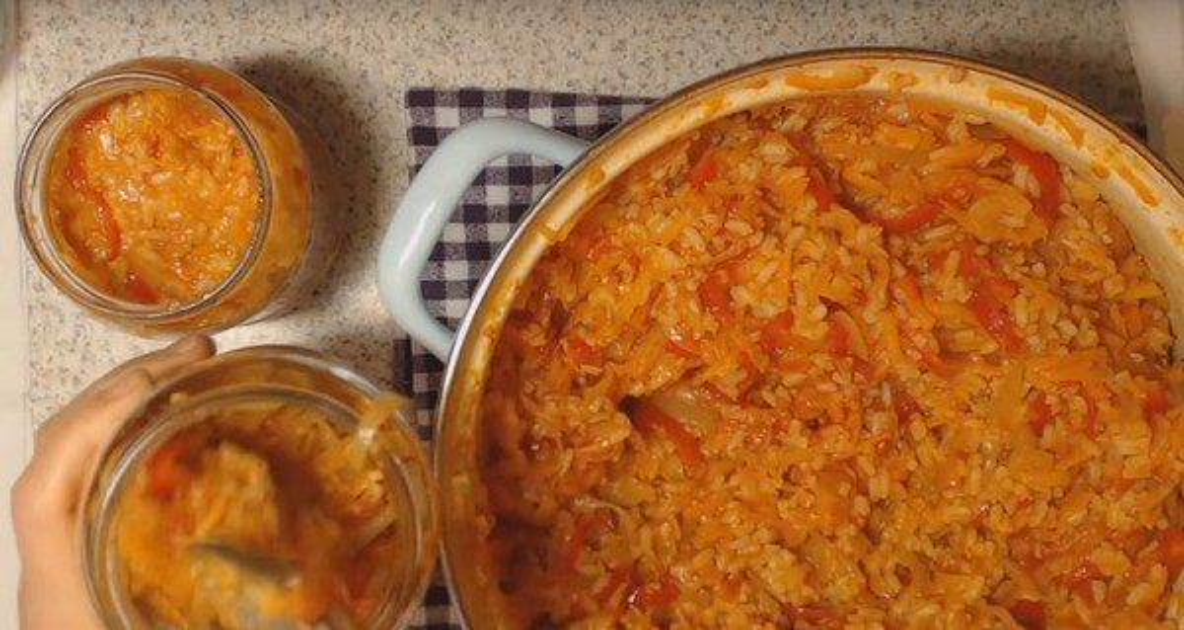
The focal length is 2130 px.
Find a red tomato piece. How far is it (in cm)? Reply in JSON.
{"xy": [1040, 174], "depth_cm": 70.7}
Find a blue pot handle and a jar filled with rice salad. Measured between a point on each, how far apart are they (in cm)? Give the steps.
Blue pot handle: pixel (441, 208), depth ≈ 66.9 cm
Jar filled with rice salad: pixel (176, 200), depth ≈ 72.8 cm
Difference across the image ≈ 9.5 cm
Depth difference = 72.8 - 66.9 = 5.9 cm
Total distance = sqrt(difference across the image^2 + depth difference^2) = sqrt(9.5^2 + 5.9^2) = 11.2 cm
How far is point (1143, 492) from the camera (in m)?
0.72
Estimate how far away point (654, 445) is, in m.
0.72
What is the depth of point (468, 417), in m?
0.68
